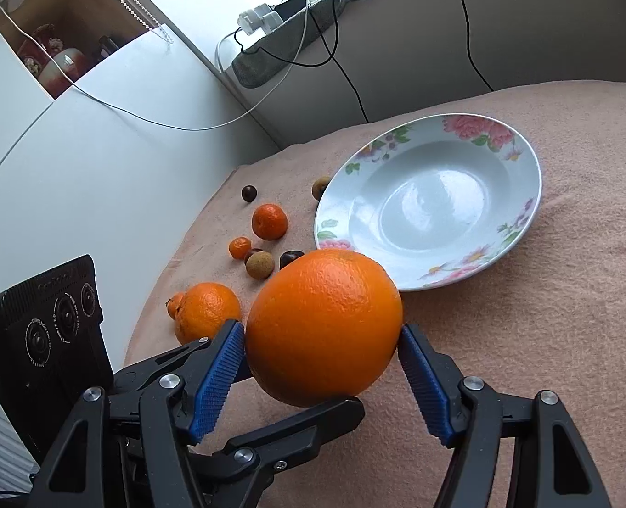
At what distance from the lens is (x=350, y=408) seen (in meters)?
0.09

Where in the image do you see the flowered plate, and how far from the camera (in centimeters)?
(523, 180), 13.9 centimeters

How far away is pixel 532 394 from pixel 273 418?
16.3cm

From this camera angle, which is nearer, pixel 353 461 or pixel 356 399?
pixel 356 399

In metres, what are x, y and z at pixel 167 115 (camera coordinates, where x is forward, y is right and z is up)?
(0.453, -0.286, 0.270)

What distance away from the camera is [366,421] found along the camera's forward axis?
0.14 meters

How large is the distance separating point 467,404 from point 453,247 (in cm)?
12.3

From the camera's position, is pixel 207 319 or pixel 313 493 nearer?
pixel 313 493

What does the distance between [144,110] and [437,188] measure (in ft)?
1.69

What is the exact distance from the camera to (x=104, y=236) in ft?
1.23

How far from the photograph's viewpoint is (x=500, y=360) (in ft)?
0.38

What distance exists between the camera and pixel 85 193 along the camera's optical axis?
34.4 centimetres

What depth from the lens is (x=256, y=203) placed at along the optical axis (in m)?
0.41

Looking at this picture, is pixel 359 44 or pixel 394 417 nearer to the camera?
pixel 394 417

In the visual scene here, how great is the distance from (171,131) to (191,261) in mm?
263

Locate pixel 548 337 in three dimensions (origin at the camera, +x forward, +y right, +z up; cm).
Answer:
(10.3, 12.0, -4.3)

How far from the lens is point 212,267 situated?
36.7 centimetres

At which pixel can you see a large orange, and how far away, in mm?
(324,326), 95 mm

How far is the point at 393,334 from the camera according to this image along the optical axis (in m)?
0.10
